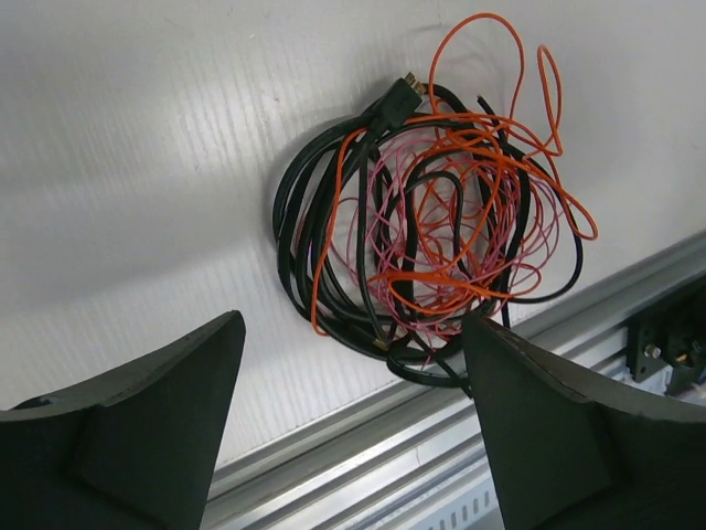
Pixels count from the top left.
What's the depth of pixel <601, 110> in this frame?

28.7 cm

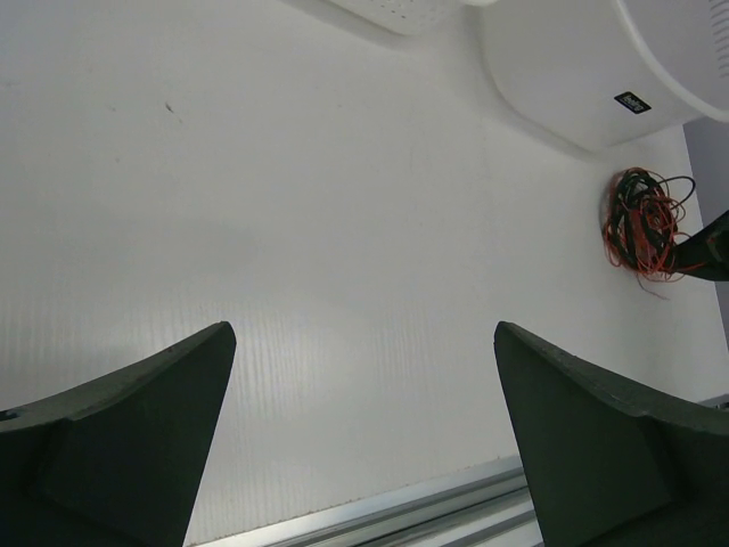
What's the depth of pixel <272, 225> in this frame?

31.5 cm

